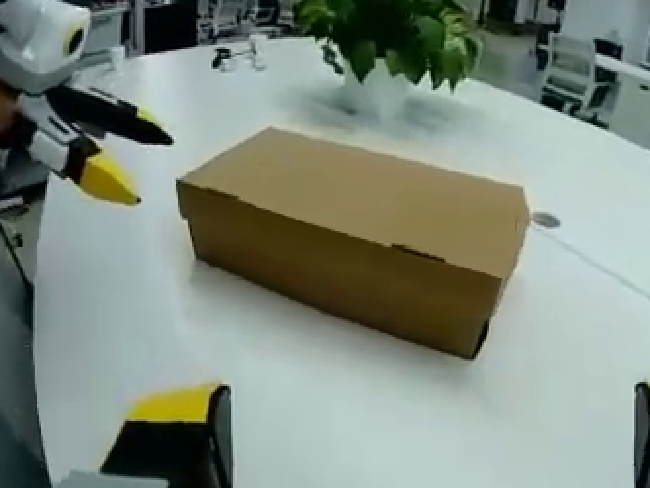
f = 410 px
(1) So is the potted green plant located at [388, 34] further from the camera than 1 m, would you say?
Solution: nope
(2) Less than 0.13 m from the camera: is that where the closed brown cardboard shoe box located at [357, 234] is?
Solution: nope
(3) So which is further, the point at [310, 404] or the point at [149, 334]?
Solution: The point at [149, 334] is further.
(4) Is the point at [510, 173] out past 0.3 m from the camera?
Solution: yep
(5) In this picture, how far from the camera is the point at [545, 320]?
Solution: The point at [545, 320] sits about 0.339 m away.
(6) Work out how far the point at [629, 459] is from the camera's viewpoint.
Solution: That's 0.208 m.
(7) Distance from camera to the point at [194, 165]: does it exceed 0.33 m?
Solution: yep
